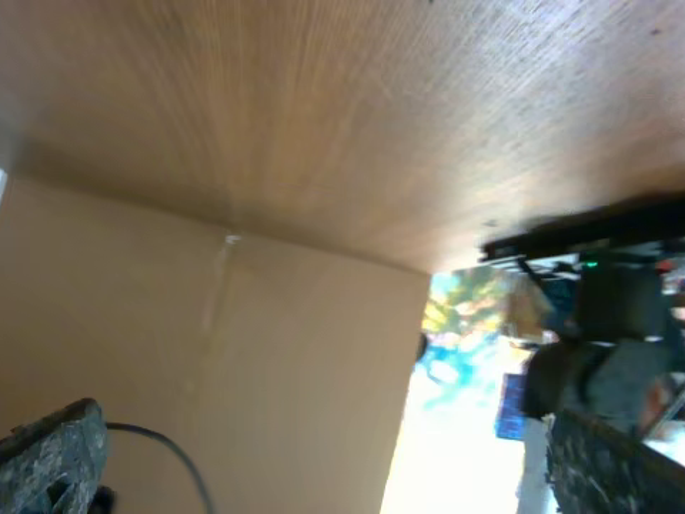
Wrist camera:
What's the camera-distance offset of the point at (487, 436) beyond the point at (141, 86), in metres? Round it. 2.26 metres
For the log: distance between the point at (423, 449) and the point at (6, 32), in metres? Round it. 2.69 metres
In this photo, does the point at (435, 459) lie less than 2 metres from the point the shot was taken from? True or false? False
Judging by depth only, is the point at (423, 449) nearer to the viewer than the point at (6, 32)? True or false? False
From the camera's point of view, is the point at (320, 46) more than 0.1 metres away? True or false? True
Along the viewing direction, how far away is the point at (102, 209), in metres? Round it. 0.83 metres
